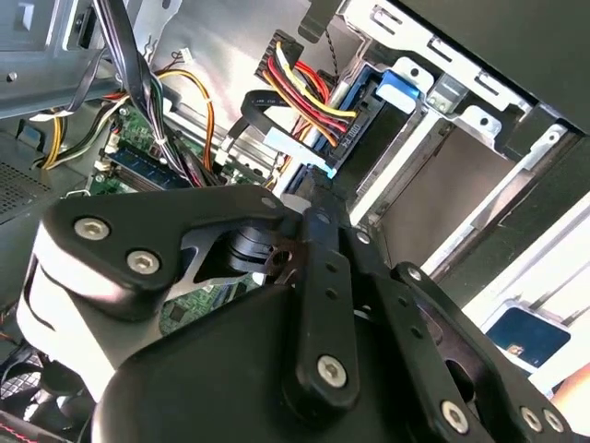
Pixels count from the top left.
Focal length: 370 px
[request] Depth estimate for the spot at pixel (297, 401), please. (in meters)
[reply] 0.061 m
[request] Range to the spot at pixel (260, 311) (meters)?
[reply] 0.078 m
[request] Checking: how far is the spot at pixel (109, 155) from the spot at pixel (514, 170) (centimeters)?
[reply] 29.2 cm
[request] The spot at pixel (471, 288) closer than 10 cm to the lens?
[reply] no
